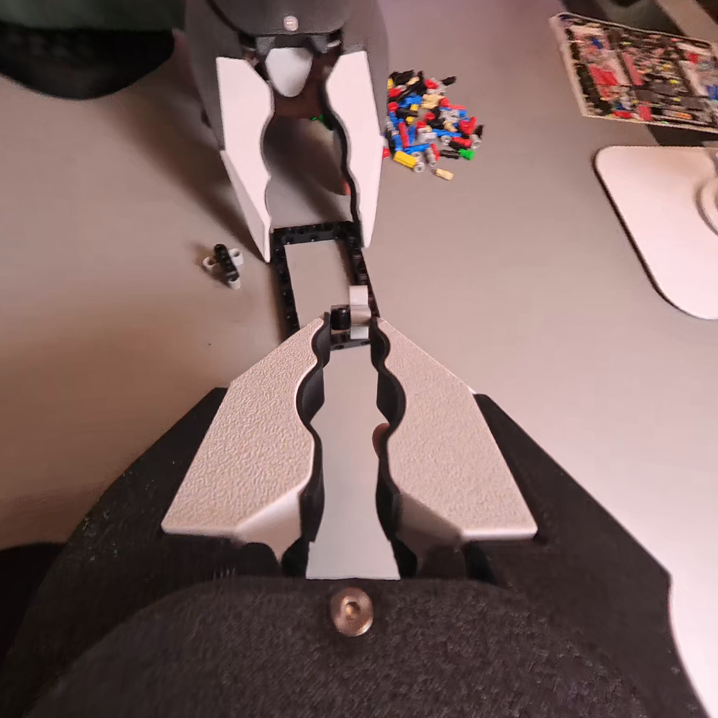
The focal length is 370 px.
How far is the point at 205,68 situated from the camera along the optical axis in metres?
0.18

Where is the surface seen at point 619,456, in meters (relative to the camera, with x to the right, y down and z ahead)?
(0.150, 0.056, 0.215)

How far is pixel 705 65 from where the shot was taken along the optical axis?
0.40 m

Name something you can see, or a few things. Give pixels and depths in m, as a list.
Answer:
- small grey-and-black lego assembly (354, 318): 0.144 m
- instruction booklet (655, 77): 0.379 m

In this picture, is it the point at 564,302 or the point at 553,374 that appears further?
the point at 564,302

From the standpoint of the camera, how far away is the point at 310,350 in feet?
0.36

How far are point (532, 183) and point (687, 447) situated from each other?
21.4 cm

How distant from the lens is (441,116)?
0.30 meters

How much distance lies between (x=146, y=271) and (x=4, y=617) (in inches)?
6.80

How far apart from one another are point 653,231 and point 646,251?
0.078 ft

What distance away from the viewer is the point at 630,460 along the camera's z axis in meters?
0.21

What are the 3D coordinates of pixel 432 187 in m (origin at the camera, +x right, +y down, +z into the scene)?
(0.056, -0.132, 0.280)

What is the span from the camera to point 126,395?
0.19 metres

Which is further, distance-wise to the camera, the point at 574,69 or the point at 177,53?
the point at 574,69

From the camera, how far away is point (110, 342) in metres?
0.20

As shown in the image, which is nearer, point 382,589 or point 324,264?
point 382,589

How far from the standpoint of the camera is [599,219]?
0.29 meters

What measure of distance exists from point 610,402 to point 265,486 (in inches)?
9.19
